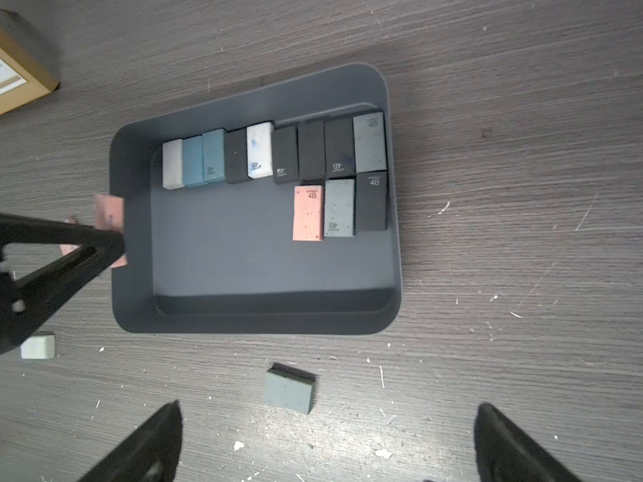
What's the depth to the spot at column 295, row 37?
The spot at column 295, row 37 sits about 29.1 cm away.
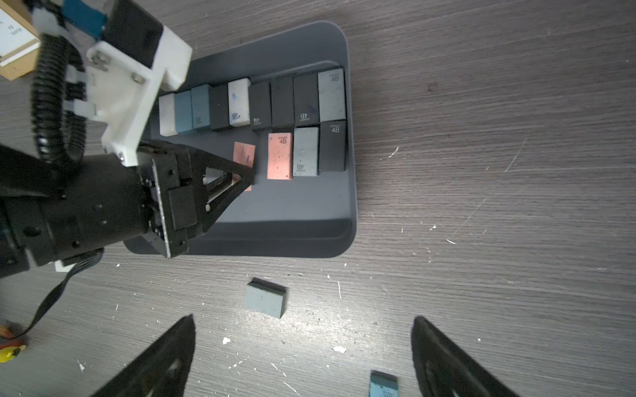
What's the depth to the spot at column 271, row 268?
The spot at column 271, row 268 sits about 25.1 cm away.
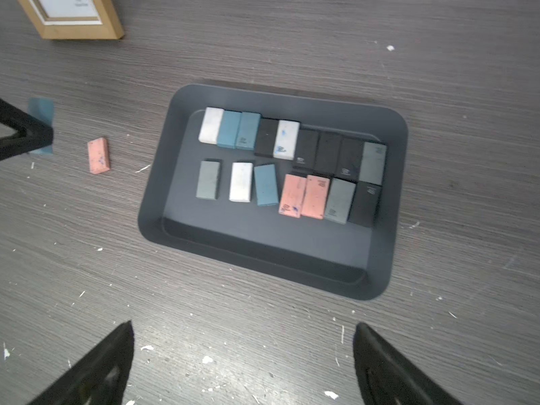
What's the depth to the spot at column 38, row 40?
The spot at column 38, row 40 sits about 36.7 cm away.
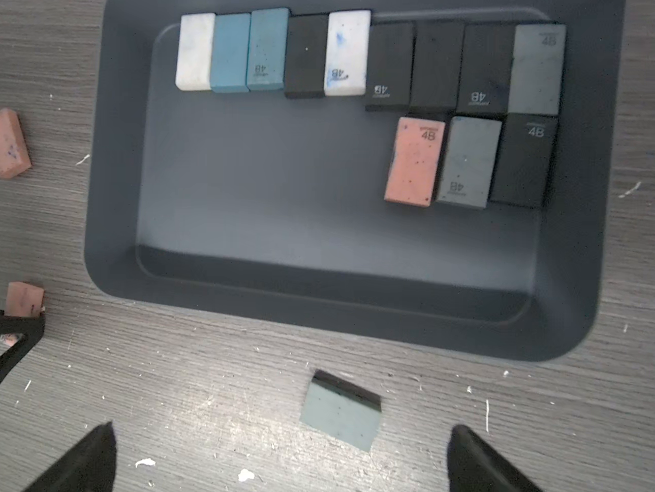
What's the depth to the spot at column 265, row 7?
The spot at column 265, row 7 sits about 21.2 cm away.
